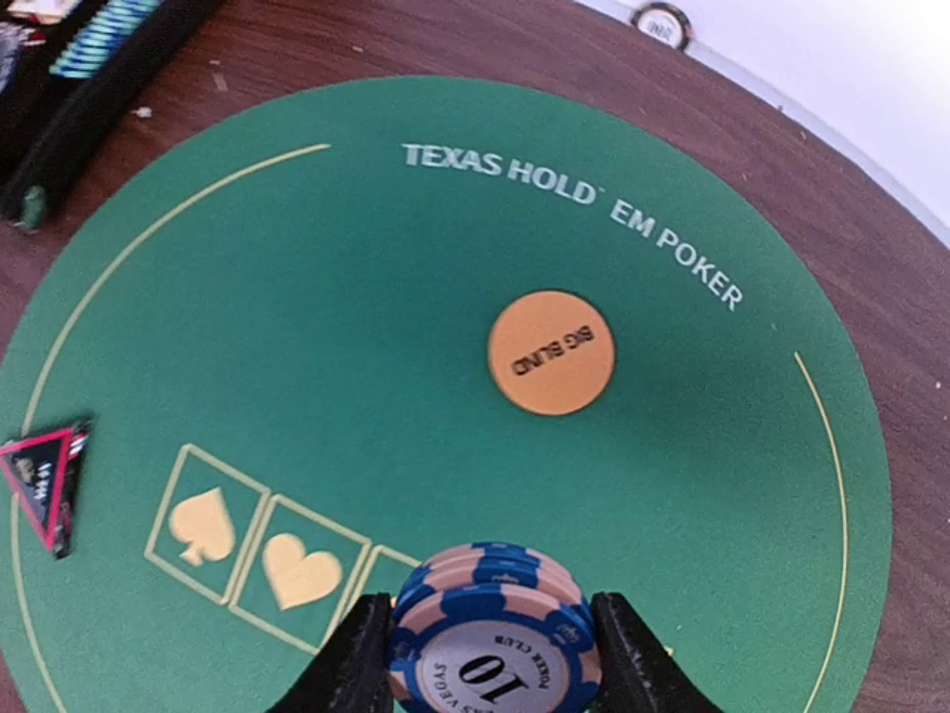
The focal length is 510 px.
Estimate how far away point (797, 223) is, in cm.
22.0
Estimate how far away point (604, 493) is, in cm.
19.0
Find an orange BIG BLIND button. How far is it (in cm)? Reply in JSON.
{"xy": [552, 355], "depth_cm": 19.6}
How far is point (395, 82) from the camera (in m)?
0.22
